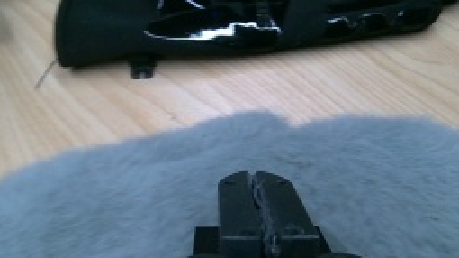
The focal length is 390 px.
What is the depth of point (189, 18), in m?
0.197
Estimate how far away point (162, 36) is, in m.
0.191
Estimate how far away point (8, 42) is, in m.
0.218
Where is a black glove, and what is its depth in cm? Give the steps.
Position in the image: (146, 9)
Opposite edges: (58, 13), (438, 13)
Apparent size = 438 - 58 = 380 px
True size ≈ 19.1 cm
Distance = focal length * true size / apparent size = 390 * 19.1 / 380 = 19.6 cm
